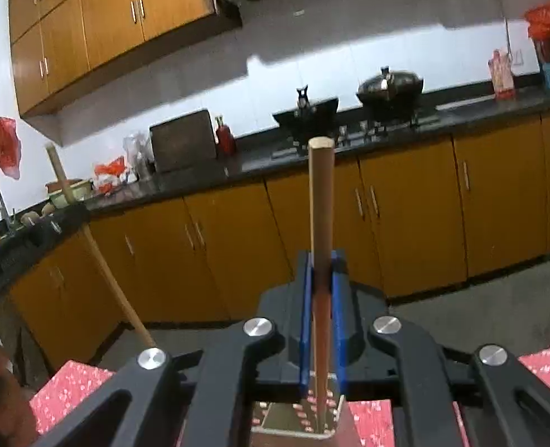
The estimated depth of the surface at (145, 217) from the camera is 1.57 m.
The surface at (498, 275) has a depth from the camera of 1.35 m.
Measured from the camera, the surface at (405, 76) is 1.30 m away.
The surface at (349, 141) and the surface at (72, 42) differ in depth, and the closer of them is the surface at (349, 141).
